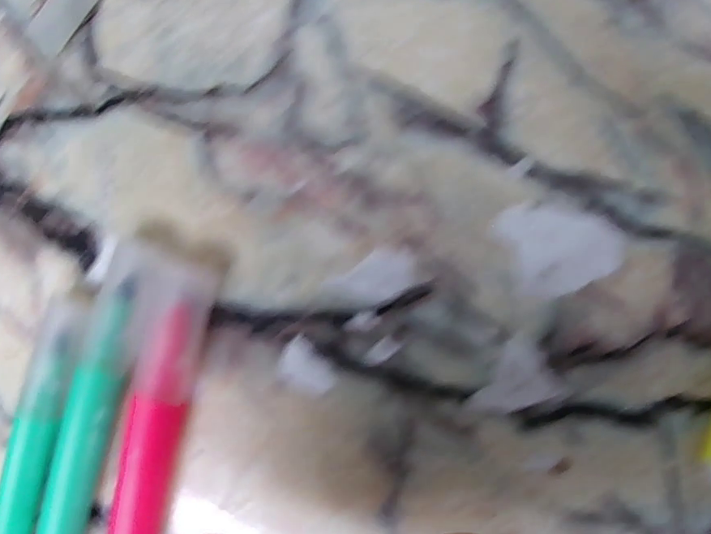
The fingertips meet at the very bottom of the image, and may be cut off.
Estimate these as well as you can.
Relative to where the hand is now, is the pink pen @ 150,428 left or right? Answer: Hmm, left.
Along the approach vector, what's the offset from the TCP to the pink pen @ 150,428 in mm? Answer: Estimated 36 millimeters.
